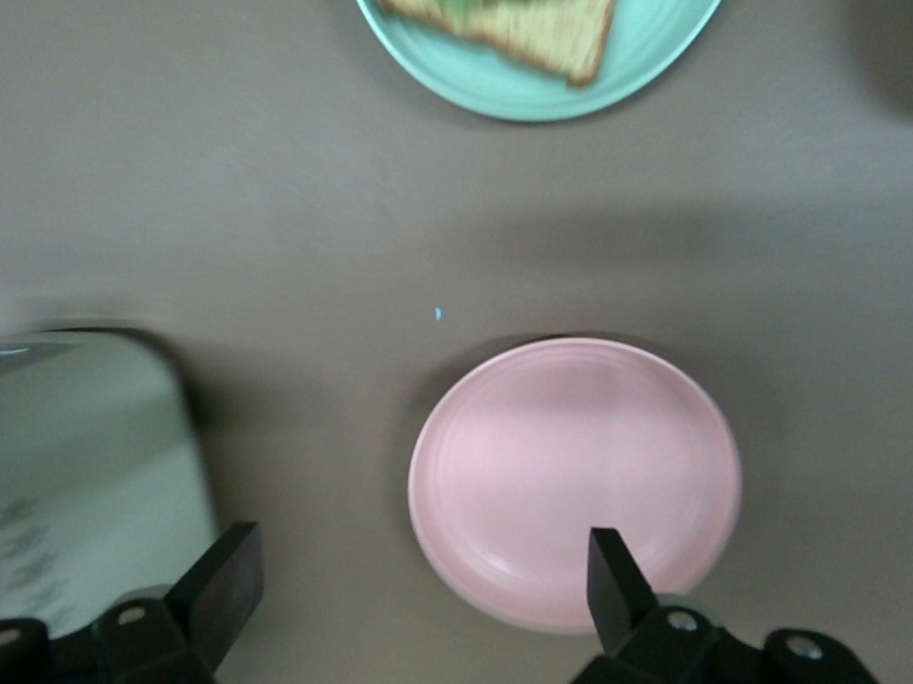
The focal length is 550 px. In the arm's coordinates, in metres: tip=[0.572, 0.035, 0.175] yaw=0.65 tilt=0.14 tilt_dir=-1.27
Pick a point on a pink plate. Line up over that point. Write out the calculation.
Pink plate: at (572, 435)
Where the gripper would land: (457, 389)
Gap right in the picture ~ 0.071 m
Gap up in the picture ~ -0.035 m
Picture right, in the arm's axes = (cos(yaw), sin(yaw)) = (cos(0.65), sin(0.65)) = (0.796, 0.605)
Picture up, in the arm's axes = (-sin(yaw), cos(yaw)) = (-0.605, 0.796)
Move = gap right * picture right + gap up * picture up = 0.071 * (0.796, 0.605) + (-0.035) * (-0.605, 0.796) = (0.078, 0.015) m
New position = tip + move = (0.572, 0.035) + (0.078, 0.015) = (0.650, 0.050) m
Length of the move = sqrt(0.078**2 + 0.015**2) = 0.079 m
Already lined up (within 0.02 m)? 0.079 >= 0.02, so no
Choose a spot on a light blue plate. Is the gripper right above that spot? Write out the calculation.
Light blue plate: at (651, 29)
Where the gripper would land: (457, 389)
Gap right in the picture ~ 0.103 m
Gap up in the picture ~ 0.193 m
Picture right, in the arm's axes = (cos(yaw), sin(yaw)) = (cos(0.65), sin(0.65)) = (0.796, 0.605)
Picture up, in the arm's axes = (-sin(yaw), cos(yaw)) = (-0.605, 0.796)
Move = gap right * picture right + gap up * picture up = 0.103 * (0.796, 0.605) + 0.193 * (-0.605, 0.796) = (-0.035, 0.216) m
New position = tip + move = (0.572, 0.035) + (-0.035, 0.216) = (0.537, 0.251) m
Length of the move = sqrt((-0.035)**2 + 0.216**2) = 0.219 m
Lined up (within 0.02 m)? 0.219 >= 0.02, so no
